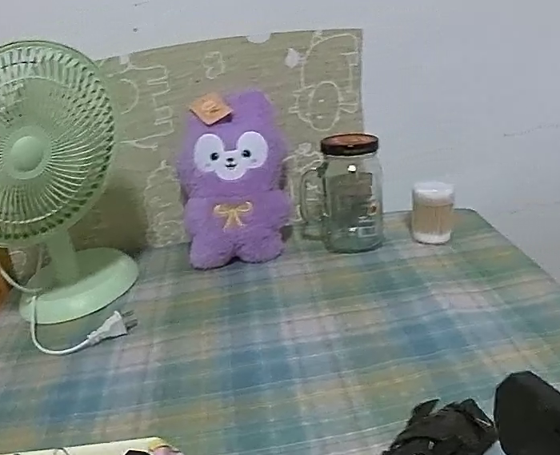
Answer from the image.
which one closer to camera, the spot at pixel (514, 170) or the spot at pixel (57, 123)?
It looks like the spot at pixel (57, 123) is nearer.
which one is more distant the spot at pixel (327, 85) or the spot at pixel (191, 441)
That would be the spot at pixel (327, 85).
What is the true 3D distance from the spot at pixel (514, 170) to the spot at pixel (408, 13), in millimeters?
Close to 306 mm.
